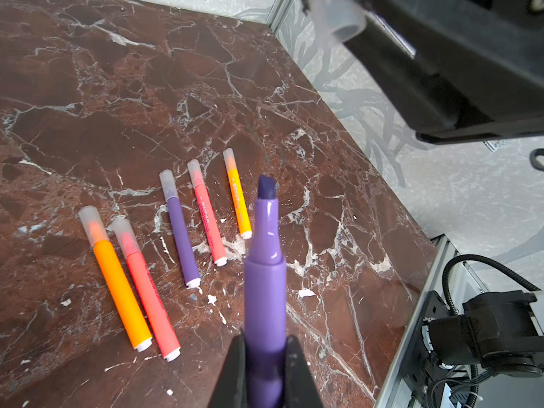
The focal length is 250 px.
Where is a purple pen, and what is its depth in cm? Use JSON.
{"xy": [188, 265], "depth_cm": 26.7}
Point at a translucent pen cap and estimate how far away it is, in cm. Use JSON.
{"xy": [89, 216], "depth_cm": 24.2}
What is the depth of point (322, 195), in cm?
46.1
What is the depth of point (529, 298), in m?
0.307
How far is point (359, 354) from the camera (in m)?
0.338
